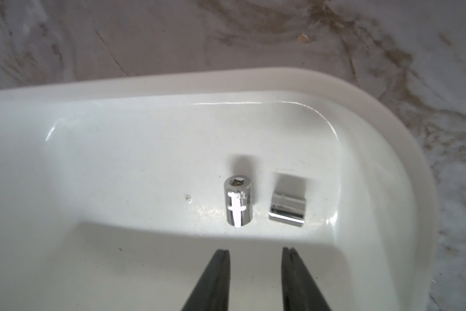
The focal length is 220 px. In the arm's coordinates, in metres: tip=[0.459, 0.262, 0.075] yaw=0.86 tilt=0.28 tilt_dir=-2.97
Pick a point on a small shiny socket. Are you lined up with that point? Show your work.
Small shiny socket: at (238, 205)
Where the gripper would land: (275, 195)
Error right in the picture ≈ -0.024 m
Error up in the picture ≈ -0.009 m
Picture right, in the arm's axes = (cos(yaw), sin(yaw)) = (cos(0.86), sin(0.86)) = (0.652, 0.758)
Picture up, in the arm's axes = (-sin(yaw), cos(yaw)) = (-0.758, 0.652)
Move = error right * picture right + error up * picture up = -0.024 * (0.652, 0.758) + (-0.009) * (-0.758, 0.652) = (-0.009, -0.024) m
New position = tip + move = (0.459, 0.262) + (-0.009, -0.024) = (0.450, 0.238) m
Length of the move = sqrt((-0.009)^2 + (-0.024)^2) = 0.026 m
Lined up (within 0.02 m)? 0.026 >= 0.02, so no
